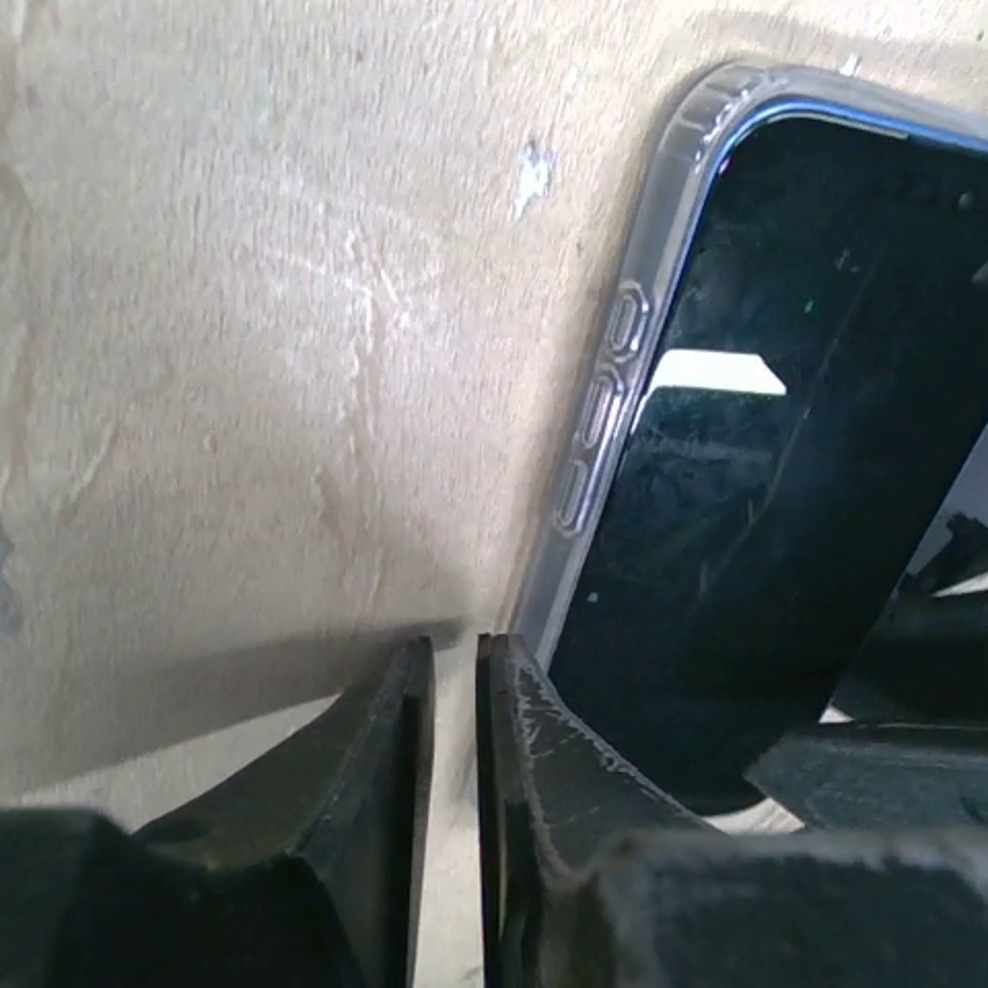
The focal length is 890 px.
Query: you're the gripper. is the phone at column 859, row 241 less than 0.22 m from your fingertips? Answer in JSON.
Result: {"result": true}
